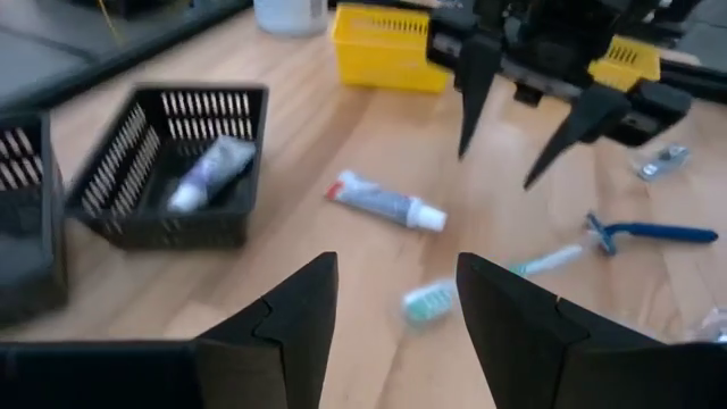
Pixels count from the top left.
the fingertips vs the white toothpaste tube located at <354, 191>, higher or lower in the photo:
lower
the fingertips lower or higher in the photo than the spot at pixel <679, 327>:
higher
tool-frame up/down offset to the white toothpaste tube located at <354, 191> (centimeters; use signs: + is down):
3.7
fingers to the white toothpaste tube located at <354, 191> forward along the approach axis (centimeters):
19.9
